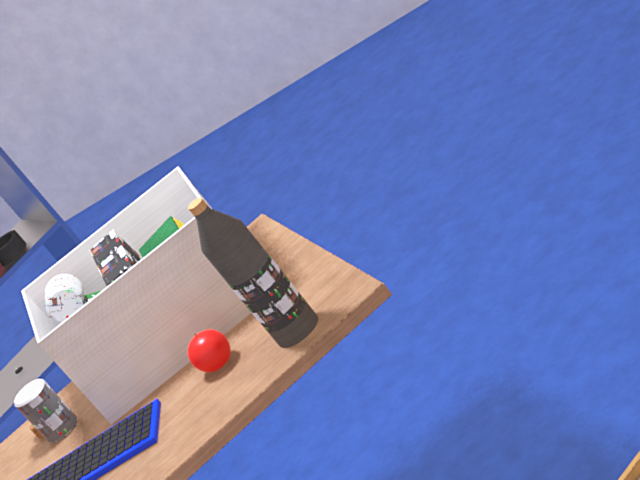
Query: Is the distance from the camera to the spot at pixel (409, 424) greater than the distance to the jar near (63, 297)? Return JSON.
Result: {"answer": true}
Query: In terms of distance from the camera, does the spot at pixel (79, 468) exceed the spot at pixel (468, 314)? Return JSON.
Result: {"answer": false}
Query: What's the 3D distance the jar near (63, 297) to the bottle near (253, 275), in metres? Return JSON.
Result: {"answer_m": 0.49}
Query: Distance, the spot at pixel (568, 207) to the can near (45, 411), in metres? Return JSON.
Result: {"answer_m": 1.77}
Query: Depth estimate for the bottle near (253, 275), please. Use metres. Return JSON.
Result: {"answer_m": 2.99}
